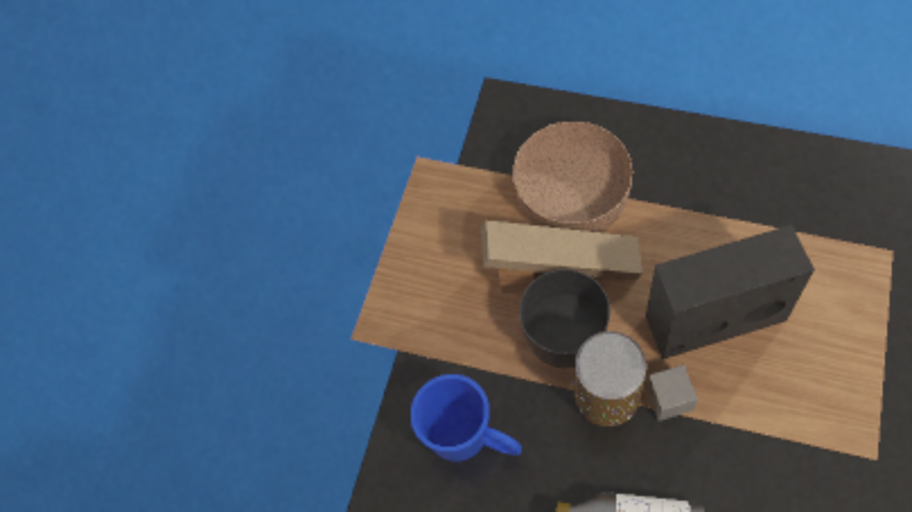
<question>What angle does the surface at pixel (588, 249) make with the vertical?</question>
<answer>67°.</answer>
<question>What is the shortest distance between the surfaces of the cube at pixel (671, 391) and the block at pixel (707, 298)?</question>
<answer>0.025 m.</answer>
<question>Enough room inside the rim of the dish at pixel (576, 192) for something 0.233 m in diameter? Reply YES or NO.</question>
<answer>NO.</answer>
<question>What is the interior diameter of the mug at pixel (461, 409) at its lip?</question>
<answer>0.074 m.</answer>
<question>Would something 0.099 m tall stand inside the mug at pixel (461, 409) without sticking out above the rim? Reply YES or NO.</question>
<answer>NO.</answer>
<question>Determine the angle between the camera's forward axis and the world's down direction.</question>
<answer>27°.</answer>
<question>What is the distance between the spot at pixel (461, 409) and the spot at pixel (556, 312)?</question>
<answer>0.160 m.</answer>
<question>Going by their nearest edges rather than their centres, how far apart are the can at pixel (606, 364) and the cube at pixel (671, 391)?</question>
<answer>0.009 m.</answer>
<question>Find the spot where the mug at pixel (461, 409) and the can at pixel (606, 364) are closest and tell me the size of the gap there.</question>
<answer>0.081 m.</answer>
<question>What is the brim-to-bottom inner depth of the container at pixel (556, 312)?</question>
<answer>0.058 m.</answer>
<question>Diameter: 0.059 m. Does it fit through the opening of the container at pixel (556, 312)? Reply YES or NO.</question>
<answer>YES.</answer>
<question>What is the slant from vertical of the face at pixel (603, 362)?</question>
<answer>90°.</answer>
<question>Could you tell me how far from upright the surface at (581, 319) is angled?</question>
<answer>90°.</answer>
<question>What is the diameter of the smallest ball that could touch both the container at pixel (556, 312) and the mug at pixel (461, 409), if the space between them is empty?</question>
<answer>0.079 m.</answer>
